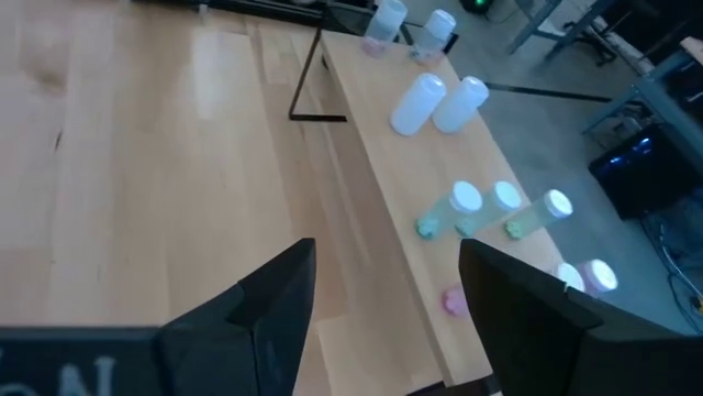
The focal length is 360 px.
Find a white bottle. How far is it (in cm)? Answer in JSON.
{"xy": [457, 108], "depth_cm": 38.9}
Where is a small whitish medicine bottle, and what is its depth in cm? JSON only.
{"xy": [459, 202], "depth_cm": 27.5}
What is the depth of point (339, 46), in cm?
43.0
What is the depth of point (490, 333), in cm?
8.7
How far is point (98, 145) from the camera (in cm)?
40.1
